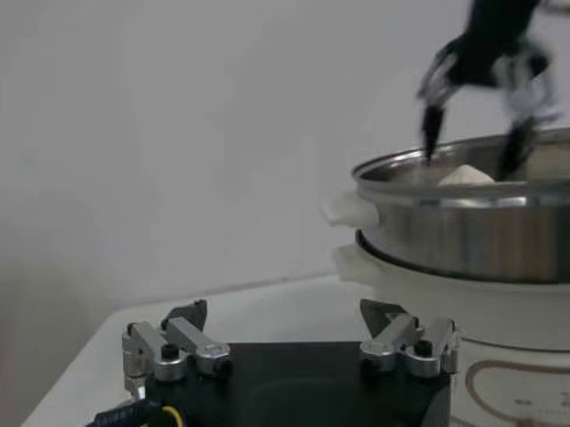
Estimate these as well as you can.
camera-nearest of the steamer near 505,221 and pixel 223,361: pixel 223,361
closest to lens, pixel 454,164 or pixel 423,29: pixel 454,164
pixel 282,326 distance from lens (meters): 0.55
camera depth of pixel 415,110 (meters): 0.65
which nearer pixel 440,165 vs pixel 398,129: pixel 440,165
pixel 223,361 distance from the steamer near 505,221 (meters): 0.21
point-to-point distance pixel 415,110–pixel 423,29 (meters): 0.13
